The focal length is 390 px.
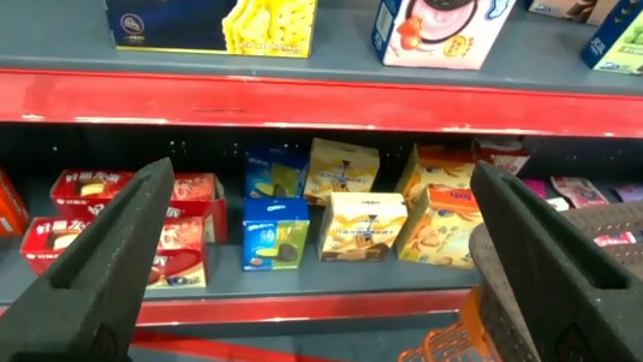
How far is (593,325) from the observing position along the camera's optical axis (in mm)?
75

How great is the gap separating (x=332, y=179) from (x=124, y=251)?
570 mm

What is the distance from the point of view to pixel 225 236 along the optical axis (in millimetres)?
628

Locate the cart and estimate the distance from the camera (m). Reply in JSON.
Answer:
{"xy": [636, 225], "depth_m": 0.350}

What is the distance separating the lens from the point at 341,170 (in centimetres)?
64.1

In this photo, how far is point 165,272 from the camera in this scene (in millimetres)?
524

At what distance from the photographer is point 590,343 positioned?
0.076m

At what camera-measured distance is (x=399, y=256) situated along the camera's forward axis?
67.1 centimetres

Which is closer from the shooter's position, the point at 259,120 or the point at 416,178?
the point at 259,120

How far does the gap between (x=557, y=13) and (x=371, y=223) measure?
336 mm

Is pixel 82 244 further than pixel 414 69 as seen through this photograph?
No

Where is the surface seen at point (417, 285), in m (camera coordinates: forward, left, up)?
(0.656, -0.158, -0.173)

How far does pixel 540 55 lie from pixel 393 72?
0.547 feet

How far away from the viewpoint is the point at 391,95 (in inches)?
12.58

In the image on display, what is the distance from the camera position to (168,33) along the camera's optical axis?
27.9cm

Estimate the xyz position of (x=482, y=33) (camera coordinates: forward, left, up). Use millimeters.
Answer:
(321, -129, 119)

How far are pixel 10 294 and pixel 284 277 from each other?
384 mm

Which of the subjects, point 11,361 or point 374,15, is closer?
point 11,361
